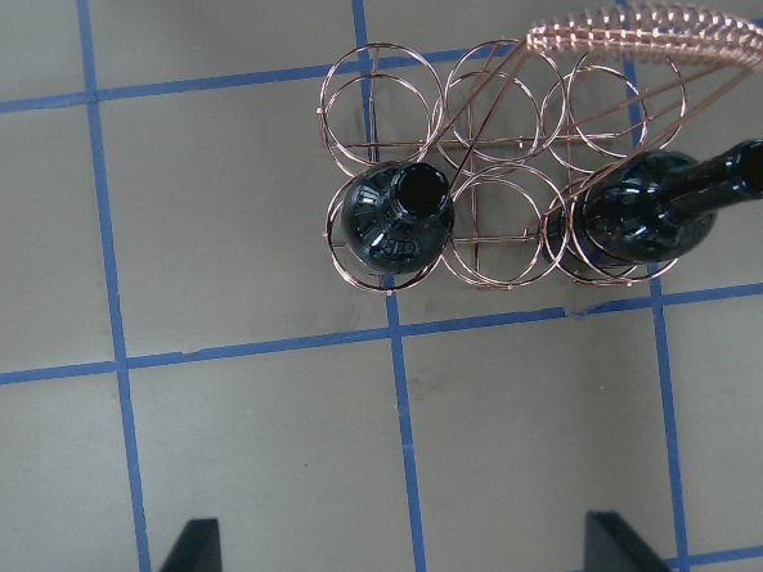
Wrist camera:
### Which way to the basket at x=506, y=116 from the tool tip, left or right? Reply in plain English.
The basket at x=506, y=116 lies to the gripper's right.

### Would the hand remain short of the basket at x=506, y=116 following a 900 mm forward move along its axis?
No

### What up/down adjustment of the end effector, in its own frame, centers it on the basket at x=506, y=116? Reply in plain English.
It's 194 mm up in the gripper's frame.

